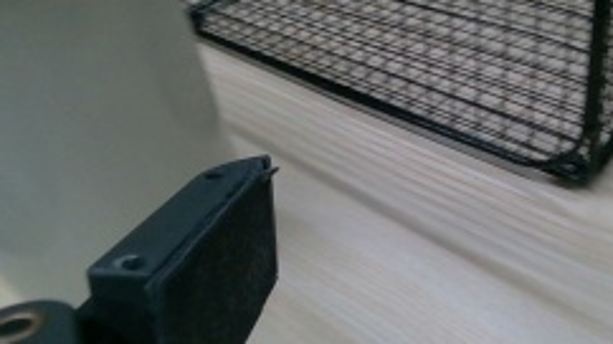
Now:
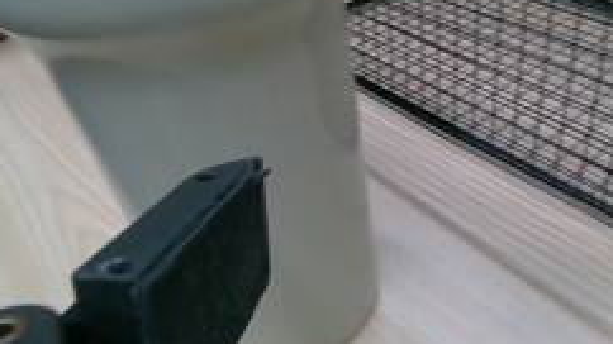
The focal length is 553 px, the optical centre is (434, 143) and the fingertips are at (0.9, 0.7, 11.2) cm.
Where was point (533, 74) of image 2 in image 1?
[427, 27]
